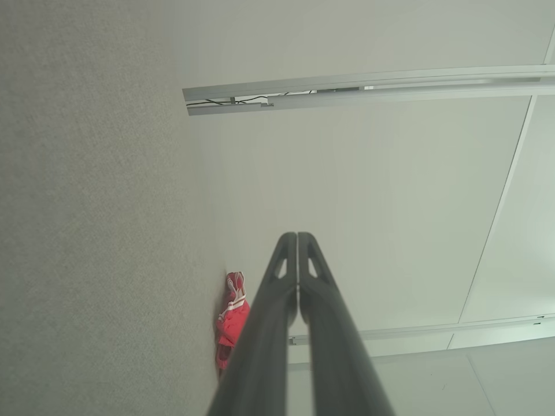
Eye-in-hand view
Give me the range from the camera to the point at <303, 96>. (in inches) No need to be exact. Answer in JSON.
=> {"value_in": 21}
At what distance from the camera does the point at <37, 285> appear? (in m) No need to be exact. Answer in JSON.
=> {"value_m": 0.18}
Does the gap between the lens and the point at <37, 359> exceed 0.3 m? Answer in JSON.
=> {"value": false}
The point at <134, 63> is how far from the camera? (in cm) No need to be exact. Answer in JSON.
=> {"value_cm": 31}
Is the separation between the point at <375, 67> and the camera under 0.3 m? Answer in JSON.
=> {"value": false}
